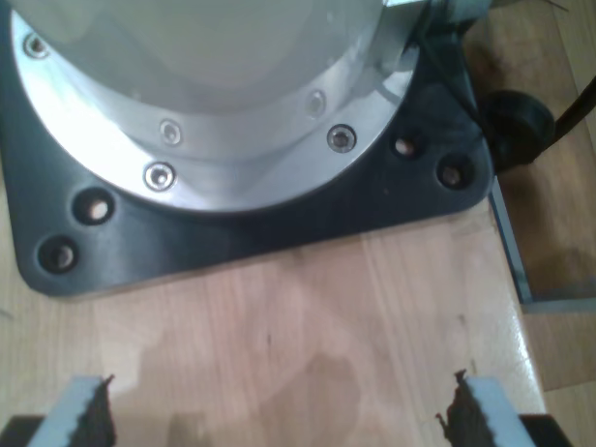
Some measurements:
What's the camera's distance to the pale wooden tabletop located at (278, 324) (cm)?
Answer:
18.7 centimeters.
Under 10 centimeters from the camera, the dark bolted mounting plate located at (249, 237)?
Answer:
No.
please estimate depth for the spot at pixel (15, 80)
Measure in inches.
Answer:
7.4 inches.
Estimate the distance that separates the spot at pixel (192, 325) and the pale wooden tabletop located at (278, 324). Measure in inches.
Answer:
1.1 inches.
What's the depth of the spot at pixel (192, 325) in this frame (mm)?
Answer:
186 millimeters.
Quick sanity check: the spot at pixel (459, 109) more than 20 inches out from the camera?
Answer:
No.
